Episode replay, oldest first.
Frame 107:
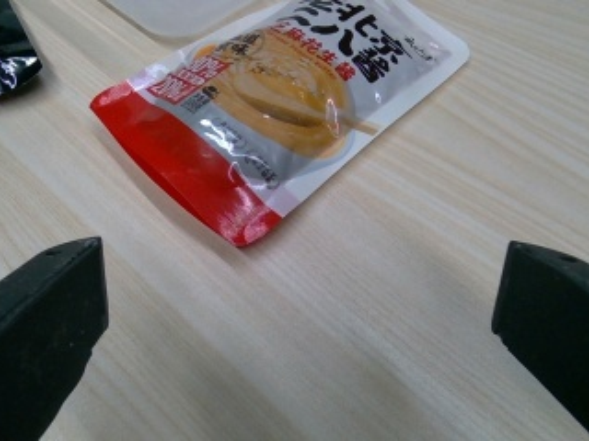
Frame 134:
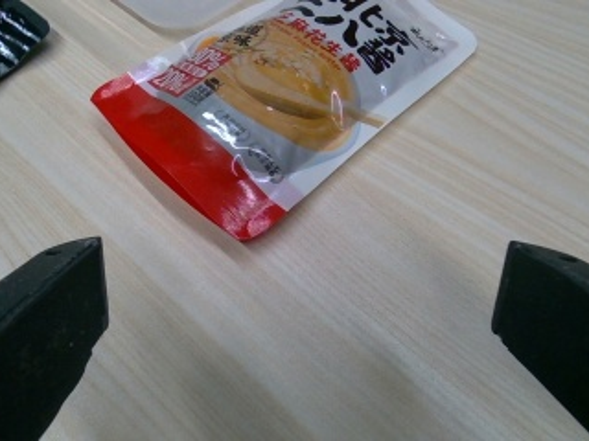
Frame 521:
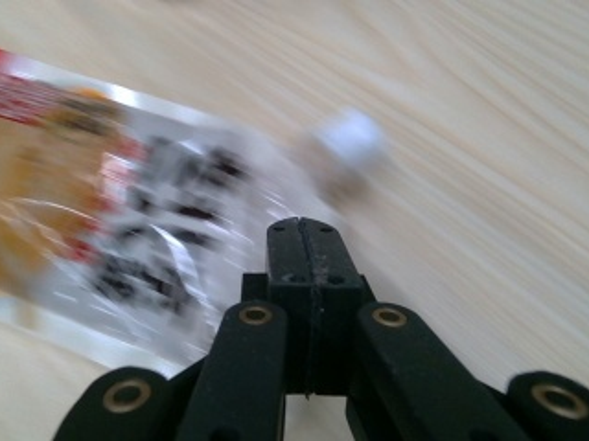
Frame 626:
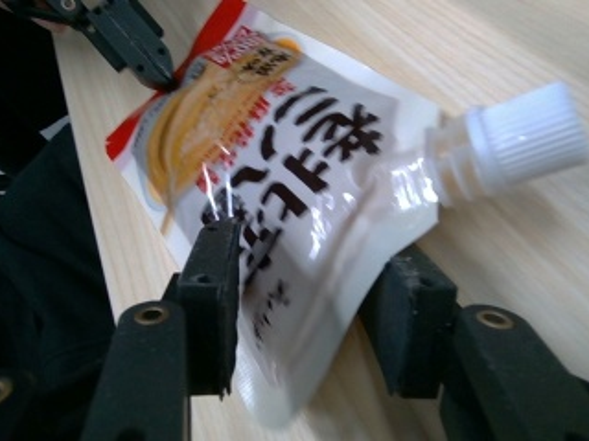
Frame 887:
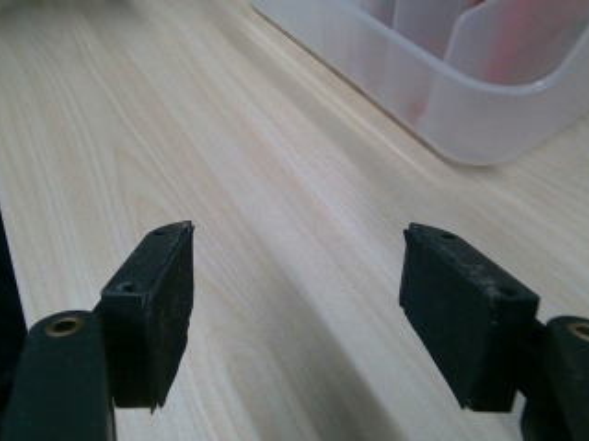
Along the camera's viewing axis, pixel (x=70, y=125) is 9.2 inches out.
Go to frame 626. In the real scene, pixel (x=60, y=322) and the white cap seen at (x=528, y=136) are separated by 9.9 inches, point to point.
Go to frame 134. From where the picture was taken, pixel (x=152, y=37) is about 7.4 inches away.
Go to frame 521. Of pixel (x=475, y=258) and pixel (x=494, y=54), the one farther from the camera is pixel (x=494, y=54).
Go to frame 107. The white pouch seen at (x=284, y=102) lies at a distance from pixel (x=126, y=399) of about 4.7 inches.
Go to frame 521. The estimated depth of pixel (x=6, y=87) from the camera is 6.0 inches.
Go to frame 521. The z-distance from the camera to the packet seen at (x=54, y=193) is 5.3 inches.
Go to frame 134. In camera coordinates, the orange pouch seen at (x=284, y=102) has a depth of 6.1 inches.
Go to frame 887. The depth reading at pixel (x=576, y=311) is 5.8 inches.
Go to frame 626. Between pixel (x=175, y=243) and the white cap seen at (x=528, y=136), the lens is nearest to the white cap seen at (x=528, y=136).
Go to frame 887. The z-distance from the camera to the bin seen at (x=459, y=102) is 5.9 inches.
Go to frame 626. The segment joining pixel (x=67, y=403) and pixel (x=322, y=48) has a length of 5.3 inches.
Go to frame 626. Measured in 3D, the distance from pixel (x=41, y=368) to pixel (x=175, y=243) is 6.0 inches.
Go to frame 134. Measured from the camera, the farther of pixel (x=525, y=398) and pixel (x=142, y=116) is pixel (x=142, y=116).
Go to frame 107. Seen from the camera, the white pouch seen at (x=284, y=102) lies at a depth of 6.2 inches.
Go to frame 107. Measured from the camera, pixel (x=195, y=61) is 6.7 inches away.
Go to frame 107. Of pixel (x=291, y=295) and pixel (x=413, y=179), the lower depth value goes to pixel (x=291, y=295).
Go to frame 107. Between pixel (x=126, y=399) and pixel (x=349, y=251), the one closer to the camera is pixel (x=126, y=399).
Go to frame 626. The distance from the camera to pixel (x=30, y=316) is 9.5 inches.
